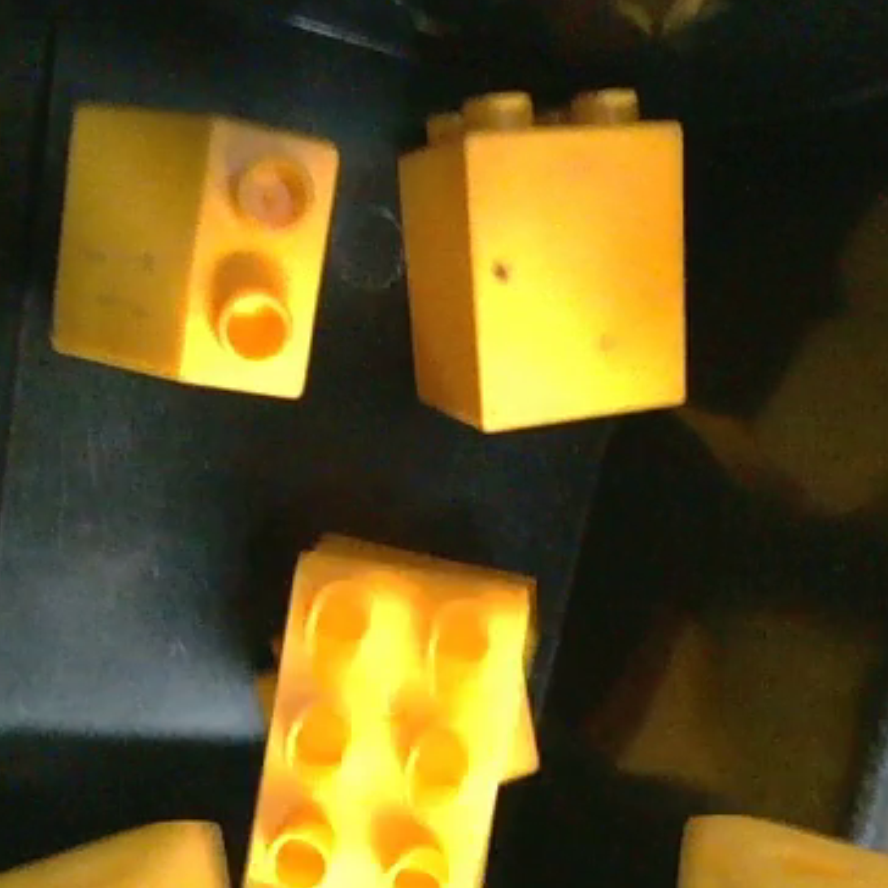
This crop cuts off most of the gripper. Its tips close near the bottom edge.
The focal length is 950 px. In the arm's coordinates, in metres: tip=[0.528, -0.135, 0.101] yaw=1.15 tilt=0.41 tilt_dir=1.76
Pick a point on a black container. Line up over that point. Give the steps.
Black container: pixel (20, 550)
Where the gripper would land: (355, 705)
Gap right in the picture: about -0.043 m
Gap up in the picture: about 0.018 m
Picture right, in the arm's axes = (cos(yaw), sin(yaw)) = (cos(1.15), sin(1.15)) = (0.408, 0.913)
Picture up, in the arm's axes = (-sin(yaw), cos(yaw)) = (-0.913, 0.408)
Move = gap right * picture right + gap up * picture up = -0.043 * (0.408, 0.913) + 0.018 * (-0.913, 0.408) = (-0.034, -0.032) m
Target = tip + move = (0.528, -0.135) + (-0.034, -0.032) = (0.494, -0.167) m
Length of the move = sqrt((-0.034)^2 + (-0.032)^2) = 0.047 m
Lined up before moving (within 0.02 m)? 0.047 >= 0.02, so no
